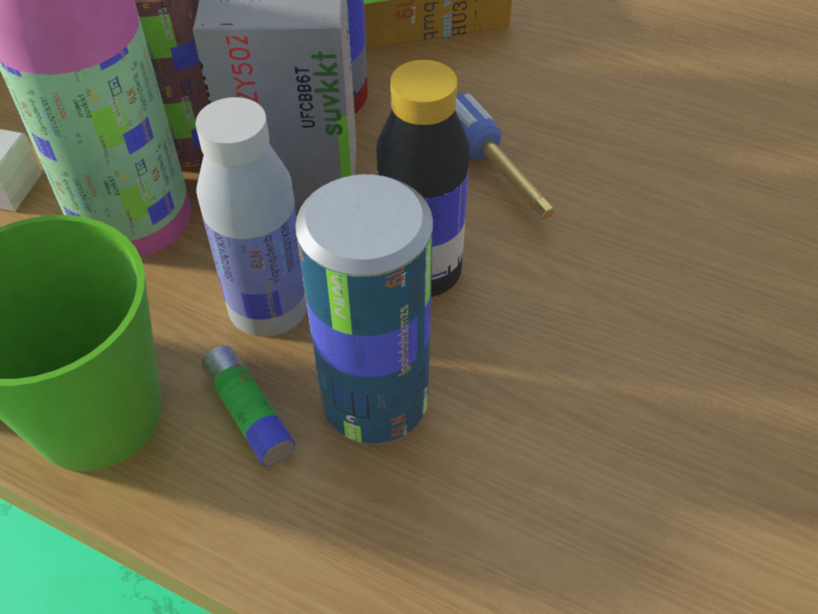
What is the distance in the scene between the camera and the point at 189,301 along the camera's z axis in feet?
1.604

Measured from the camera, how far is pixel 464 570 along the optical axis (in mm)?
395

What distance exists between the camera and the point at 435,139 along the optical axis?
1.346 feet

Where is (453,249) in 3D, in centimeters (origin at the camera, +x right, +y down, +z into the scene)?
(2.3, -3.0, 46.9)

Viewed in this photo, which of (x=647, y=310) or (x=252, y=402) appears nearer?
(x=252, y=402)

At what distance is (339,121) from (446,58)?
0.174 metres

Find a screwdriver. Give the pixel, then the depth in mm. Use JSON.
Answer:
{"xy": [487, 148], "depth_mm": 539}

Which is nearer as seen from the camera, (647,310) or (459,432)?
(459,432)

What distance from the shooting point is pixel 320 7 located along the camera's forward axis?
43.9 cm

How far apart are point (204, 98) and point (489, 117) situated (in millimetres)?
169

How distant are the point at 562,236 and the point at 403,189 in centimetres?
18.9

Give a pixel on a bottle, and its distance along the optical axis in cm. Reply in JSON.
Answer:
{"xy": [250, 218], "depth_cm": 40.4}

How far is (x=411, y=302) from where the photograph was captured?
0.355 m

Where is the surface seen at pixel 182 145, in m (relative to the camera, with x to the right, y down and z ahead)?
(-0.135, -0.097, 0.534)

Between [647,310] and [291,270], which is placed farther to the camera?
[647,310]

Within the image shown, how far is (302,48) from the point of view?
439 mm

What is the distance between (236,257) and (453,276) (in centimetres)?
12.3

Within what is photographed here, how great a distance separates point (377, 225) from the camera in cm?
34.0

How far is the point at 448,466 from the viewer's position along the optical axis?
0.426 meters
